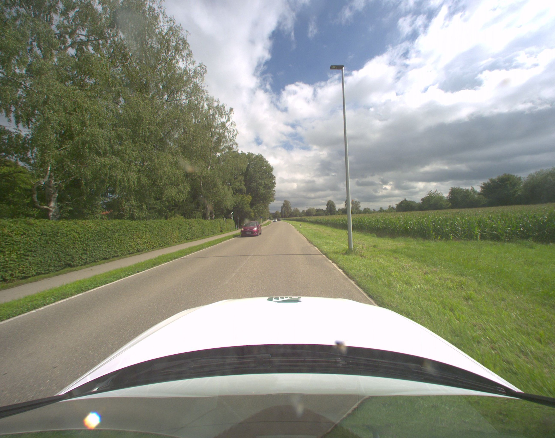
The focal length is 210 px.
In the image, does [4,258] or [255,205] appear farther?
[255,205]

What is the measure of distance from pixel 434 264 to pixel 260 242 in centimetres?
974

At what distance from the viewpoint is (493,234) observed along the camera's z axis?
13.1m

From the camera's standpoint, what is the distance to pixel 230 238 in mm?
18375

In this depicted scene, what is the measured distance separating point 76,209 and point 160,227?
17.7ft

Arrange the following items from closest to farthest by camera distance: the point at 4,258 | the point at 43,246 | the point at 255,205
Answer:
the point at 4,258
the point at 43,246
the point at 255,205

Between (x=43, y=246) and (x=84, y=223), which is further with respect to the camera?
(x=84, y=223)

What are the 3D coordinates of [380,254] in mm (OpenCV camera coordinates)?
(4110, 1499, 8625)

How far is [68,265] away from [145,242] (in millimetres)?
5137

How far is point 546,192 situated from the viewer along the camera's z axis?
4612 cm

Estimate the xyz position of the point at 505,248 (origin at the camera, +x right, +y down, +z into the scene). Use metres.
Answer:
(10.61, 1.43, 9.85)

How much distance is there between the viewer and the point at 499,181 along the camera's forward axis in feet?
195

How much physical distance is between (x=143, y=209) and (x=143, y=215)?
51cm

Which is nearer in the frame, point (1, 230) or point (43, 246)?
point (1, 230)

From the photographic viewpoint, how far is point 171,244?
19.2 meters

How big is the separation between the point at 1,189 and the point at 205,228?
16.7 m

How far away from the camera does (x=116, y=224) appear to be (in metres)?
13.0

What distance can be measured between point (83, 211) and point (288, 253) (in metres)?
12.9

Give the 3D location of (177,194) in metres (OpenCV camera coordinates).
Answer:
(-9.63, -2.15, 19.21)

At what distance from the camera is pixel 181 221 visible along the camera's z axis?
73.9 ft

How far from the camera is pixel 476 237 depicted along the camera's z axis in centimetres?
1276

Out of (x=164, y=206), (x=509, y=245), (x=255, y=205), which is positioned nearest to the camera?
(x=509, y=245)

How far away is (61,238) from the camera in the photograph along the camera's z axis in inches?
381
